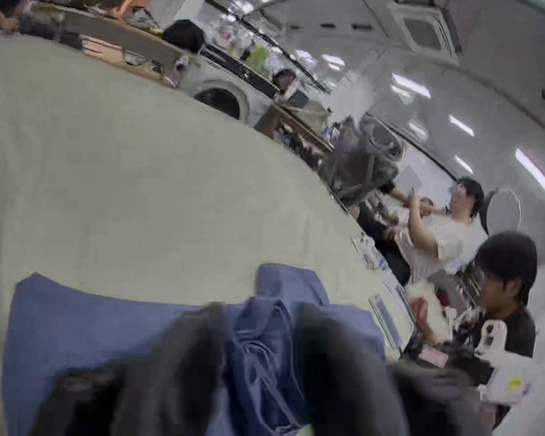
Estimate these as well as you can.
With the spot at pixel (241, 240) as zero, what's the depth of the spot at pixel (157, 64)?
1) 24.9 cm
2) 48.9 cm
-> 2) 48.9 cm
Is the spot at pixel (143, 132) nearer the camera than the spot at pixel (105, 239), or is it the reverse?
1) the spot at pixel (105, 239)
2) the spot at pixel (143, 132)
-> 1) the spot at pixel (105, 239)
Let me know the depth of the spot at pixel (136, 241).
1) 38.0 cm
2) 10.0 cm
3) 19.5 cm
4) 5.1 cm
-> 3) 19.5 cm
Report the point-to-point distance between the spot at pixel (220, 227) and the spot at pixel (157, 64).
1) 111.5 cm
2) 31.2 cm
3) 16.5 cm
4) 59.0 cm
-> 1) 111.5 cm
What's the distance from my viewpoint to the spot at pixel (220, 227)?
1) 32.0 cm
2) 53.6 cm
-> 1) 32.0 cm
